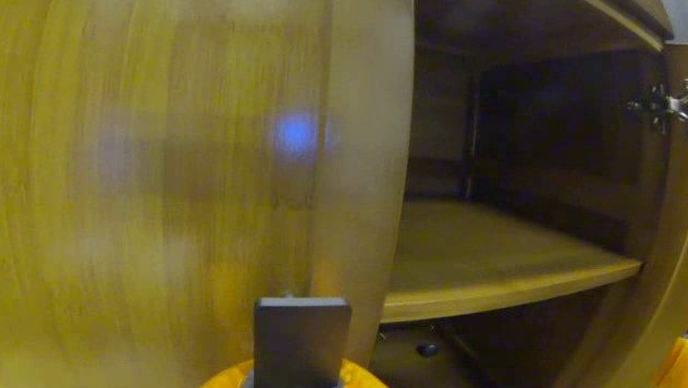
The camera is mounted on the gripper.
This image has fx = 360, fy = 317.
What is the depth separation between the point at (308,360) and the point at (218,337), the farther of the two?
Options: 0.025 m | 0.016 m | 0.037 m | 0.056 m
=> 0.037 m
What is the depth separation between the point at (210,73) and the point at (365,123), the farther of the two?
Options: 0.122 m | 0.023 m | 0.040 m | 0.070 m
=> 0.023 m
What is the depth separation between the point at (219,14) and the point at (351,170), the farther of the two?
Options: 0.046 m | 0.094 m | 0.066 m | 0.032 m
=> 0.032 m
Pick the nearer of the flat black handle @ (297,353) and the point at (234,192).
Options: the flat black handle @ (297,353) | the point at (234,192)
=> the flat black handle @ (297,353)
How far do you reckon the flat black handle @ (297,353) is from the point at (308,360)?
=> 0.005 m.
